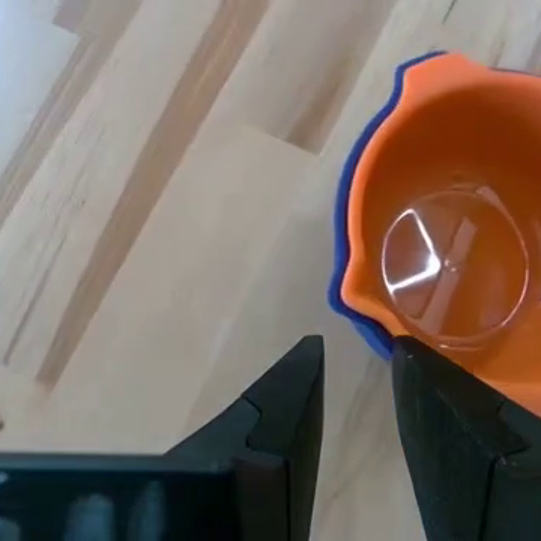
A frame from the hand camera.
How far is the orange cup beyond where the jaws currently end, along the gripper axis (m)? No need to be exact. 0.06 metres
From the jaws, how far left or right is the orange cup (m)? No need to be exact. Right 0.05 metres
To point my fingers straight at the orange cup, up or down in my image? Up
